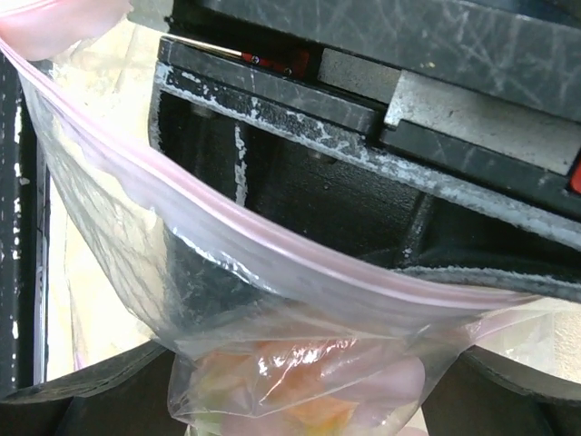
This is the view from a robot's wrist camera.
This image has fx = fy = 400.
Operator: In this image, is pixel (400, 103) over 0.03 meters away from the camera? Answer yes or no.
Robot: yes
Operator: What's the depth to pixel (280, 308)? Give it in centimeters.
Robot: That's 8.5 centimeters.
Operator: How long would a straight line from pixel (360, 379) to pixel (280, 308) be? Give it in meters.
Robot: About 0.029 meters apart.
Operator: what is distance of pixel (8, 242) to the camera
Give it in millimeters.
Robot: It's 222 millimeters away.
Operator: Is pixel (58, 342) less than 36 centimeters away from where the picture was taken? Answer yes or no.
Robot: yes
